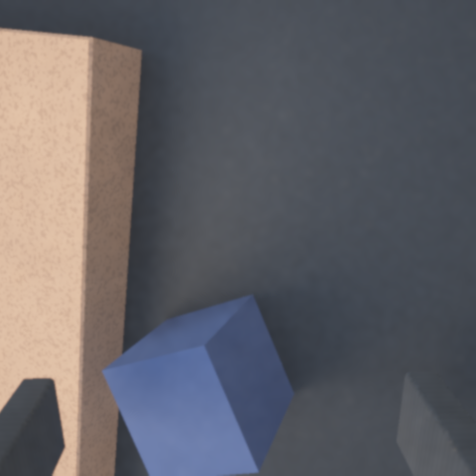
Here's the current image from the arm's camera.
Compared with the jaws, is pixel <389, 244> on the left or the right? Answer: right
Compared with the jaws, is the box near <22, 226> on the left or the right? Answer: left
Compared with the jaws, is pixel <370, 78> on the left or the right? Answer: right
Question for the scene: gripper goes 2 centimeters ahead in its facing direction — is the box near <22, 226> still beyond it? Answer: yes
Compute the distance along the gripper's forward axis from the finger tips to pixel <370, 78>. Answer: 23 millimeters
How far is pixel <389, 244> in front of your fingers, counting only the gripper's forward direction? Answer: 18 millimeters
